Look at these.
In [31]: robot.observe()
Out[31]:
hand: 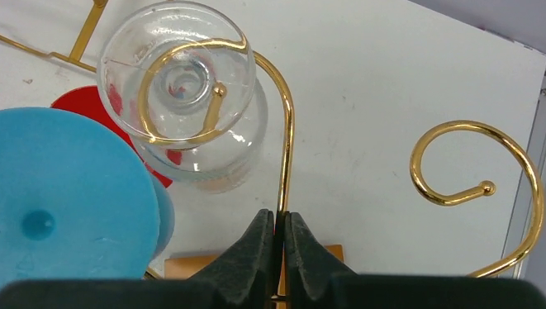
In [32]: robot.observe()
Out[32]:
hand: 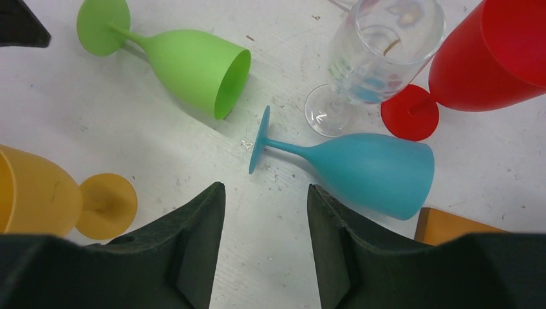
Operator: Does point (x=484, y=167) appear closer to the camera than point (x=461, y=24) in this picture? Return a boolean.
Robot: False
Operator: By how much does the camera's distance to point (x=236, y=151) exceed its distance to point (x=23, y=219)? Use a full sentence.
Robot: Compared with point (x=23, y=219), point (x=236, y=151) is farther from the lens by 6.7 inches.
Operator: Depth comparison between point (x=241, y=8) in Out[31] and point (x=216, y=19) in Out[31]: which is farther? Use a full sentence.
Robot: For point (x=241, y=8) in Out[31] versus point (x=216, y=19) in Out[31], the deeper object is point (x=241, y=8) in Out[31].
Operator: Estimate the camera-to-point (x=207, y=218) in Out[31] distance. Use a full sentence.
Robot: Seen from the camera, point (x=207, y=218) in Out[31] lies at a depth of 17.4 inches.
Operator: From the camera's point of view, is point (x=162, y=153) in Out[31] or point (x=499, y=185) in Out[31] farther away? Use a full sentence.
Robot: Looking at point (x=499, y=185) in Out[31] and point (x=162, y=153) in Out[31], the one further back is point (x=499, y=185) in Out[31].
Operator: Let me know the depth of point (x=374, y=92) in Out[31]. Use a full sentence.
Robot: Point (x=374, y=92) in Out[31] sits 19.1 inches from the camera.
